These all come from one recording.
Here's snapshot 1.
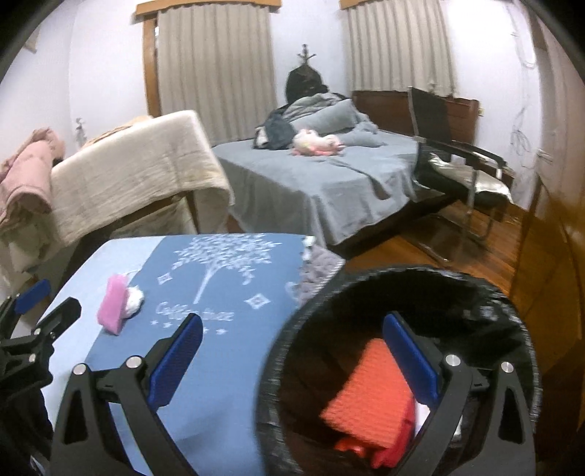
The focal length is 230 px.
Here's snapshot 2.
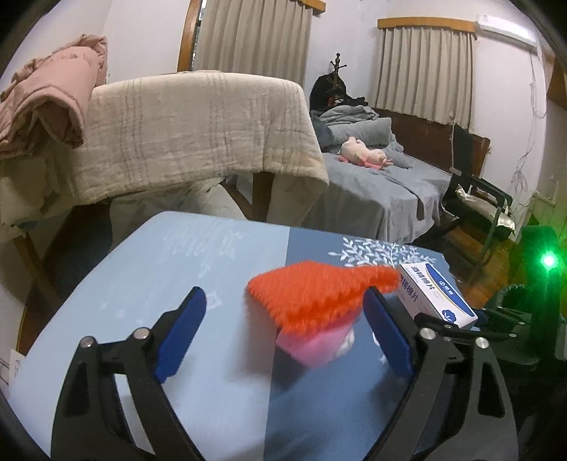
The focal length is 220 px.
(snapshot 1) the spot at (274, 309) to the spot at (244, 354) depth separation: 5.4 centimeters
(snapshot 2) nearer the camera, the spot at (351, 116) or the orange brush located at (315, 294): The orange brush located at (315, 294)
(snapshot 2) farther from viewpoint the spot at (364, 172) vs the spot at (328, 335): The spot at (364, 172)
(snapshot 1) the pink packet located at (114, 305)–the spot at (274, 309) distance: 24.5 centimeters
